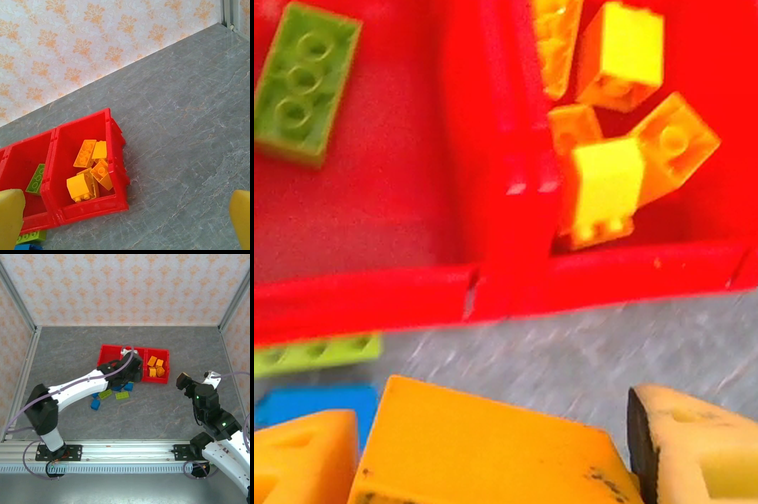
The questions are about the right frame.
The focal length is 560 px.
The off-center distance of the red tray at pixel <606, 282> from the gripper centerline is 4.6 cm to the right.
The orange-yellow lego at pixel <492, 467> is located 2.6 cm from the end effector's fingertips.
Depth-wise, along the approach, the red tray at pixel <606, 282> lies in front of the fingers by 12.4 cm.
